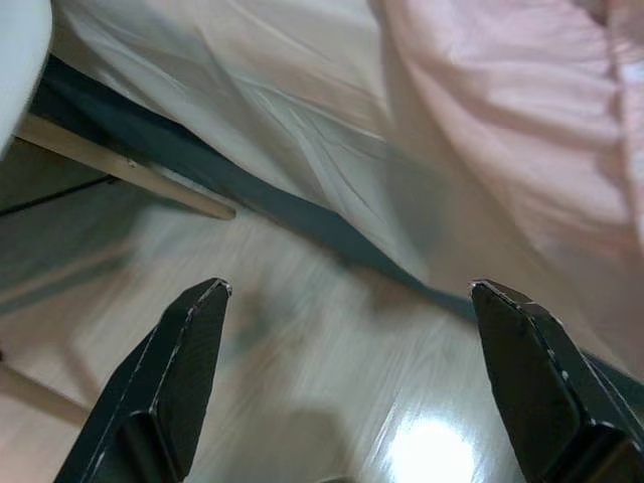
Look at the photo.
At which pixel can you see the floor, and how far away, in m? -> [302, 383], 0.505 metres
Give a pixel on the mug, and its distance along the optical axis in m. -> This photo doesn't show any mug.
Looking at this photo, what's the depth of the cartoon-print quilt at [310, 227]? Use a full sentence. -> I don't see any cartoon-print quilt in this image.
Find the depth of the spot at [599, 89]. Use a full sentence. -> The spot at [599, 89] has a depth from the camera of 0.151 metres.
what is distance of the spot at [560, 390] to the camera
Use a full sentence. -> Looking through the camera, the spot at [560, 390] is about 0.071 metres away.
